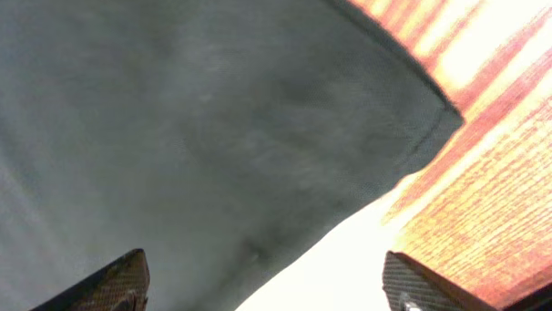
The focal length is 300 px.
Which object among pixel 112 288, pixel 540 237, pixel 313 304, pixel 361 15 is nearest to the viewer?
pixel 112 288

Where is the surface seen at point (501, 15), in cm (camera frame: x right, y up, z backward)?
(7.5, 4.7, -9.9)

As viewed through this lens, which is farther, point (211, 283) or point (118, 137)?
point (211, 283)

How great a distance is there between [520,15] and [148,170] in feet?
0.566

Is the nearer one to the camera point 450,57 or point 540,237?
point 450,57

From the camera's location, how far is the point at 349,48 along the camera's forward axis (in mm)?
113

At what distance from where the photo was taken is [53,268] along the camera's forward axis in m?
0.231

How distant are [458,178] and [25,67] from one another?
8.36 inches

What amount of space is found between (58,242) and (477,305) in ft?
0.831

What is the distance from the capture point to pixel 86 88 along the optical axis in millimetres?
144

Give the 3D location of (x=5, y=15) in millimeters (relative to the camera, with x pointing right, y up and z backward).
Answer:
(-124, 64, -133)

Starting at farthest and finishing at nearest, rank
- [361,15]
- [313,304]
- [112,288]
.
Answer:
1. [313,304]
2. [361,15]
3. [112,288]

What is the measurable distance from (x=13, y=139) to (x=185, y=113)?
116mm

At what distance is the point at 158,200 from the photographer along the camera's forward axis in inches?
6.74

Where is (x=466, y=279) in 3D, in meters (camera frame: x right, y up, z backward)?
(0.101, -0.066, -0.157)

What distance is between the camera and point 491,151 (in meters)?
0.122

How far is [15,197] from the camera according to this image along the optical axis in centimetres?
19.6

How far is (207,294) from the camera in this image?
0.679 ft

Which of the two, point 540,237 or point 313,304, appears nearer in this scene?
point 540,237

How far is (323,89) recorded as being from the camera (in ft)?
0.401

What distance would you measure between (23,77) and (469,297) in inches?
7.98

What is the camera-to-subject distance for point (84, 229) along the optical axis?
0.198 metres

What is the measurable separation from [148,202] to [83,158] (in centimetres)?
4.5
